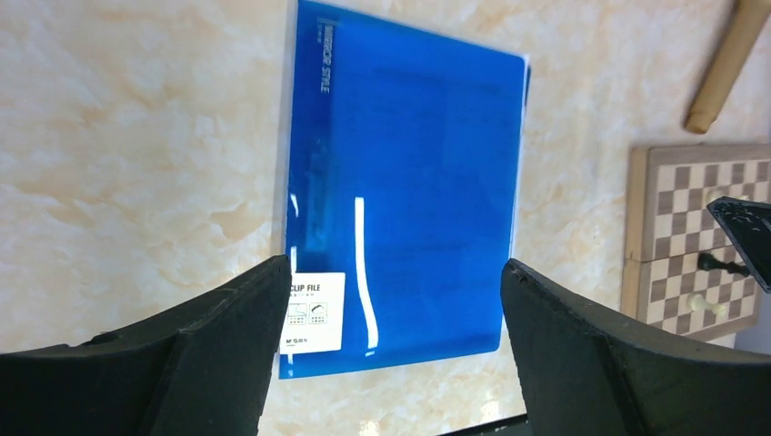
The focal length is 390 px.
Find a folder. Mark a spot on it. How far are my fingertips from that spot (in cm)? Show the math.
Where the fingertips would meet: at (392, 269), depth ≈ 14.9 cm
Folder: at (409, 182), depth ≈ 38.0 cm
Forward = object depth − fingertip depth = 38.0 − 14.9 = 23.1 cm
Right of the fingertips ≈ 1.7 cm
Down from the fingertips ≈ -5.4 cm
Distance = √(forward² + right² + down²) = √(23.1² + 1.7² + (-5.4)²) = 23.8 cm
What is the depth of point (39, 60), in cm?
26.3
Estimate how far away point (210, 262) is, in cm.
32.1
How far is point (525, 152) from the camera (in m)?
0.43
